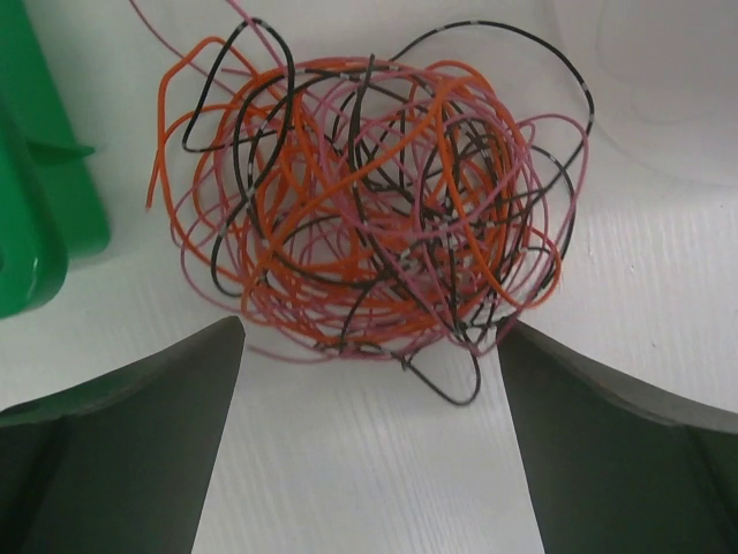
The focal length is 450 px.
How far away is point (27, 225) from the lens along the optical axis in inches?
4.81

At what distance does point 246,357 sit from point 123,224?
3.03 inches

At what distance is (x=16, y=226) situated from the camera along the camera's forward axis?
0.122m

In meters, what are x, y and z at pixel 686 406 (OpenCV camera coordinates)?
(0.057, 0.022, 0.080)

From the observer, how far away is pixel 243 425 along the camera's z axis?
203mm

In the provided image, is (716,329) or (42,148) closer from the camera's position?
(42,148)

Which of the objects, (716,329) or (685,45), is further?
(716,329)

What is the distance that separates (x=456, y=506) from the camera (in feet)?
0.679

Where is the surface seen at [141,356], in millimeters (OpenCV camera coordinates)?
(-102, 32, 199)

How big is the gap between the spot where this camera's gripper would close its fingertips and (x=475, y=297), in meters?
0.047

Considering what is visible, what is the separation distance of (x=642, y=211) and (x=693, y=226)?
0.023 metres

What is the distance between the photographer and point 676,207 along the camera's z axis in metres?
0.187

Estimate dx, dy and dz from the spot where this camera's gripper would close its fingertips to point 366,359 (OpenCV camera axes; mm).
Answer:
(0, 15, 46)

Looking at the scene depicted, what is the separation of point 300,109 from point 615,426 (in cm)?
14.1

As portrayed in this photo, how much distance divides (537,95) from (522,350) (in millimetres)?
112

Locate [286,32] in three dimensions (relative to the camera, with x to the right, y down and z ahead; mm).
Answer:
(-34, -101, 180)

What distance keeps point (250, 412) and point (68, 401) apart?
0.411 ft

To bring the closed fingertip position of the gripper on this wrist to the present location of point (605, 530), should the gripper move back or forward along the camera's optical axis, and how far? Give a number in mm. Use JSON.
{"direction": "back", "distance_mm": 66}

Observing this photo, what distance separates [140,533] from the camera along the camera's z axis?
3.46 inches

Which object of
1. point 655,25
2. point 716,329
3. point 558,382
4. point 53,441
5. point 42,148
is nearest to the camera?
point 53,441

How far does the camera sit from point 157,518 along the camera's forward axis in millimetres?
94

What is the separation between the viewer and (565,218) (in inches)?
7.41

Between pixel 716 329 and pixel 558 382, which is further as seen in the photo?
pixel 716 329

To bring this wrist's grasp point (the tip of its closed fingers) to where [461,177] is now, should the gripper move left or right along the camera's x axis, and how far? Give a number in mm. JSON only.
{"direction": "right", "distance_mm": 37}

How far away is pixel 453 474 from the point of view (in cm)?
20.5

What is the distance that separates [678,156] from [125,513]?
0.218 m

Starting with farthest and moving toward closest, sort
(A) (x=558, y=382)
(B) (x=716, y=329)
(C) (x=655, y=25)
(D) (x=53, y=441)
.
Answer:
(B) (x=716, y=329)
(C) (x=655, y=25)
(A) (x=558, y=382)
(D) (x=53, y=441)
